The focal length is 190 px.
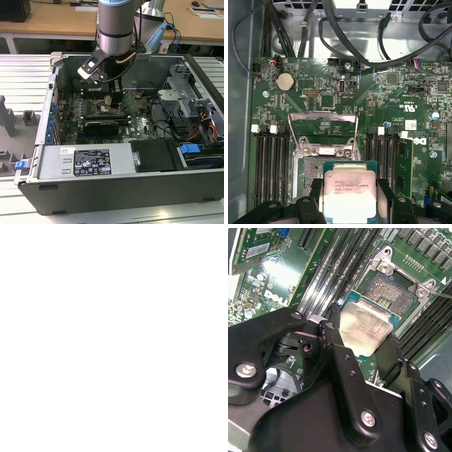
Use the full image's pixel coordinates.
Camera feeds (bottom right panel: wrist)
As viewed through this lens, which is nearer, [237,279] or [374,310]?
[374,310]

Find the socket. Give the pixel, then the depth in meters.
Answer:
(394, 288), 0.183 meters

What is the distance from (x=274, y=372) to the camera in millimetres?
277

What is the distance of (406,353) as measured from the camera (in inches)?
9.03

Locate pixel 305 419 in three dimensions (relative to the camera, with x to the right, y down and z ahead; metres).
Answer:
(-0.011, 0.025, 0.059)

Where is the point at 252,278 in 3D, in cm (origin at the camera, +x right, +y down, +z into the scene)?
(-8.7, -6.2, 18.7)

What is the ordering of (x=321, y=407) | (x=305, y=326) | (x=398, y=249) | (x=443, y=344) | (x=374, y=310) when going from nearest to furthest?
(x=321, y=407)
(x=305, y=326)
(x=374, y=310)
(x=398, y=249)
(x=443, y=344)

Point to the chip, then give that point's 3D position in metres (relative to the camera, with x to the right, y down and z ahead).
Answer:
(366, 323), at (0.021, -0.012, 0.141)

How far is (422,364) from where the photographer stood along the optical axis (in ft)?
0.766

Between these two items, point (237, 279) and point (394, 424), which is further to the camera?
point (237, 279)

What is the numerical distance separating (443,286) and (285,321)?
0.164m

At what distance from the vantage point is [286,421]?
0.056m

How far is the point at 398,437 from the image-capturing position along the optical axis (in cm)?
6.9

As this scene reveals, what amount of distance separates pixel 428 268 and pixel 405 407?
145 mm

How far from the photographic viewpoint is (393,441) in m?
0.066

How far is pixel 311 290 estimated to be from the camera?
189mm

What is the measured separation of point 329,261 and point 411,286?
8.4 centimetres

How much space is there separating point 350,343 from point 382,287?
7.2 cm

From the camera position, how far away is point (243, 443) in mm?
56
